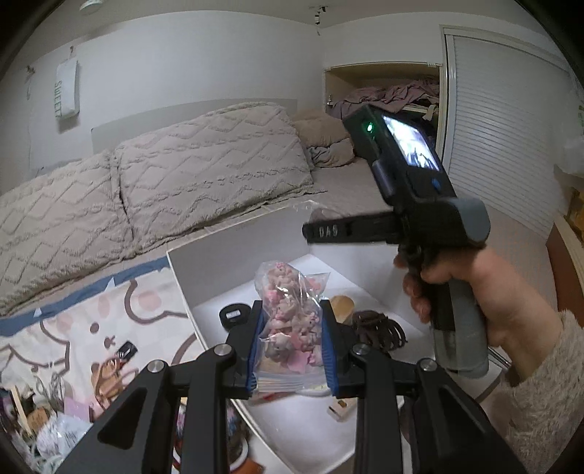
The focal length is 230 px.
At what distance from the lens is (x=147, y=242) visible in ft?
1.704

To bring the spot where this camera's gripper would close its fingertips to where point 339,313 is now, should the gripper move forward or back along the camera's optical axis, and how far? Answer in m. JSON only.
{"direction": "forward", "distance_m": 0.162}

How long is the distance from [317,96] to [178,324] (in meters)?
1.482

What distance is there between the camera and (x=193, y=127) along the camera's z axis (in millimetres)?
609

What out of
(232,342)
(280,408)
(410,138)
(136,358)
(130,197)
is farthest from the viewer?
(130,197)

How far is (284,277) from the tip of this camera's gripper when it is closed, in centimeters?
1.9

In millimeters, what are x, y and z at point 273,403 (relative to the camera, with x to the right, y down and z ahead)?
(-18, 174, 212)

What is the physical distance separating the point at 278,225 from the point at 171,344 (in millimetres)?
256

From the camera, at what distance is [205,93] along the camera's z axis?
85.8 cm

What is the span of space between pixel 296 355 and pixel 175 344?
26.2cm

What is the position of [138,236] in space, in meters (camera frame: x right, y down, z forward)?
(-0.425, -0.041, 0.527)

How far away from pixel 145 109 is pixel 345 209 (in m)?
0.997

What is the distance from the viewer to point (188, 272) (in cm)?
30.6

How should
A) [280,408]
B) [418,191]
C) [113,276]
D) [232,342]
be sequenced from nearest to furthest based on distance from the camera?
[232,342], [418,191], [280,408], [113,276]

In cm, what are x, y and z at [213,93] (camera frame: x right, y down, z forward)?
(-38.4, -79.3, 88.1)

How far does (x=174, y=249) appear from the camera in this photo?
277 mm

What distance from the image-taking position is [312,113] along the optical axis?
107.9 cm

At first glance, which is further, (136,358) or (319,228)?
(136,358)

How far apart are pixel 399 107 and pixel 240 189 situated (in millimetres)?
916

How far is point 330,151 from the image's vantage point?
3.335 ft

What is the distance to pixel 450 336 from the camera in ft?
0.393

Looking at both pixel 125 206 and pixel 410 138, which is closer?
pixel 410 138

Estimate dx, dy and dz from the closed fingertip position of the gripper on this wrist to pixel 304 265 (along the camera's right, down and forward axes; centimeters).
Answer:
(2.7, -0.6, 28.5)

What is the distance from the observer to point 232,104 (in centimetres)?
96.9

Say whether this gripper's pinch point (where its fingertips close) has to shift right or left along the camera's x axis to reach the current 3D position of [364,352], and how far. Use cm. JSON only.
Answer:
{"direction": "right", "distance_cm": 2.8}

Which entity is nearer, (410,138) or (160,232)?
(410,138)

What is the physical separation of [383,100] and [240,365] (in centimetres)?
133.1
